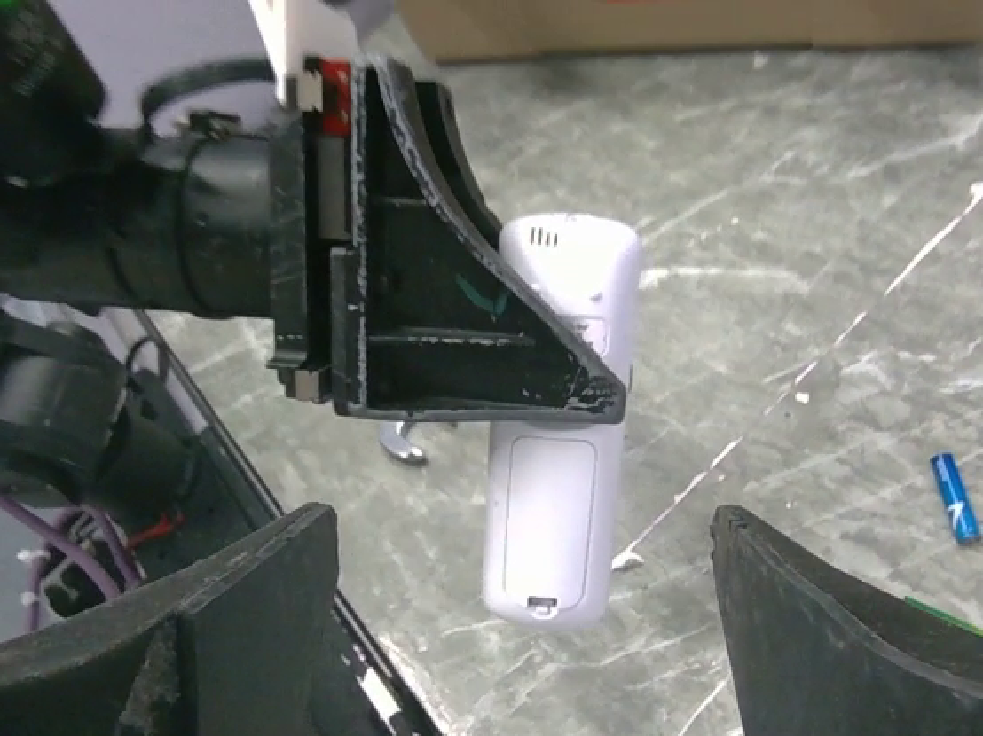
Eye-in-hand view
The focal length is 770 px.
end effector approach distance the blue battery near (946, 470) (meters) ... 0.134
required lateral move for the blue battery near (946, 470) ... right
